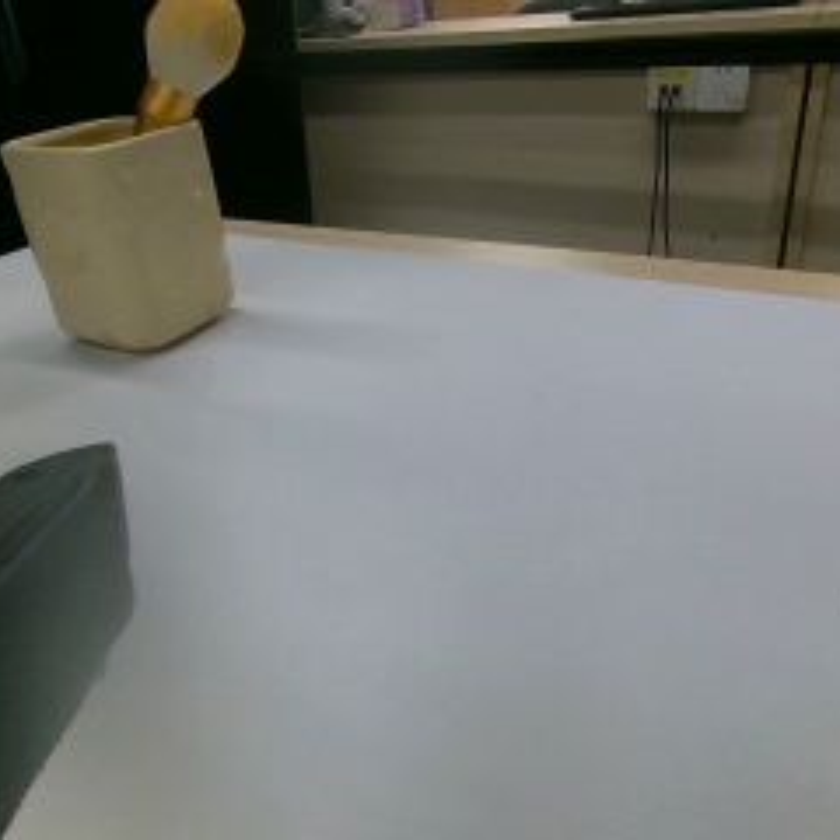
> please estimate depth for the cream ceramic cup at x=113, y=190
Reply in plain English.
The estimated depth of the cream ceramic cup at x=113, y=190 from the camera is 36.1 centimeters.
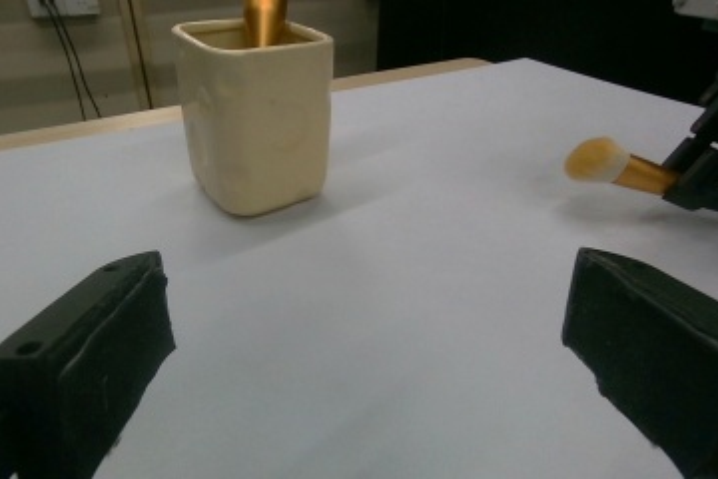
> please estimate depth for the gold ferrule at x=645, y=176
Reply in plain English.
The estimated depth of the gold ferrule at x=645, y=176 from the camera is 29.2 centimeters.
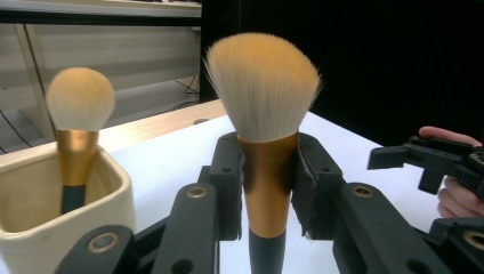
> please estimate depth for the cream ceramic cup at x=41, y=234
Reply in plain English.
The estimated depth of the cream ceramic cup at x=41, y=234 from the camera is 14.8 centimeters.
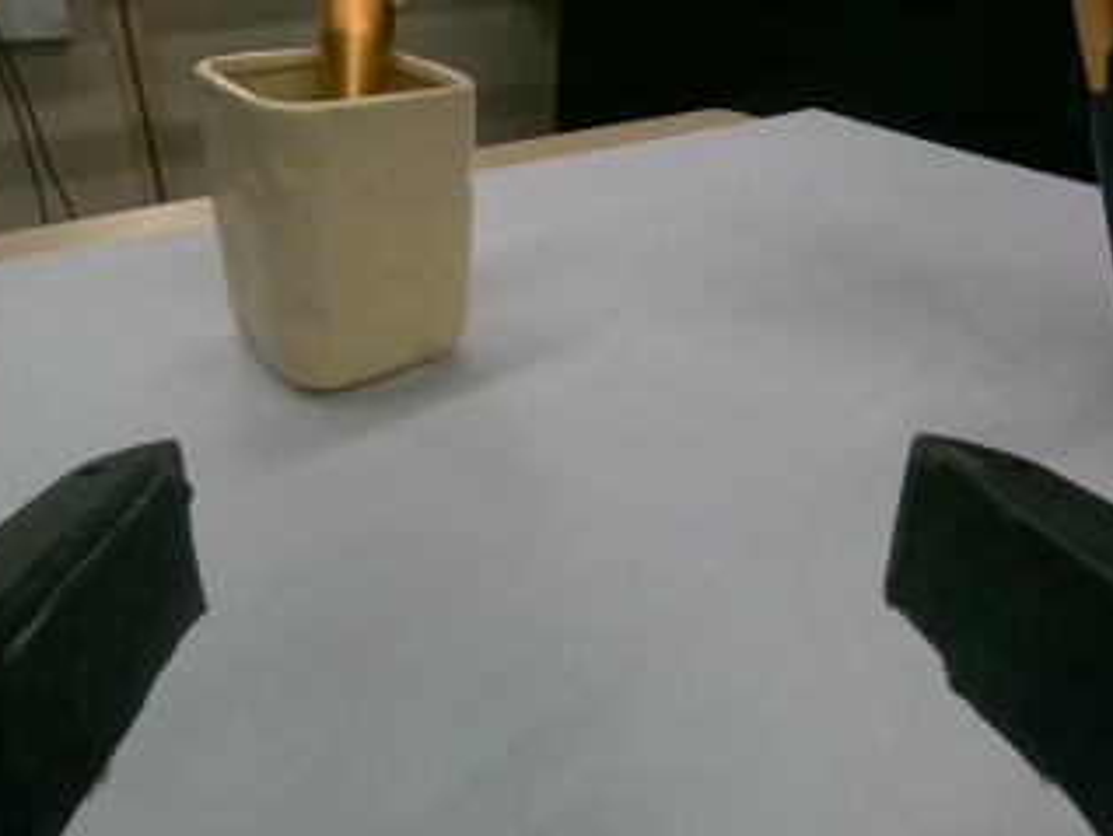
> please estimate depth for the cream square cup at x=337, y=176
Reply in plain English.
The estimated depth of the cream square cup at x=337, y=176 from the camera is 24.1 centimeters.
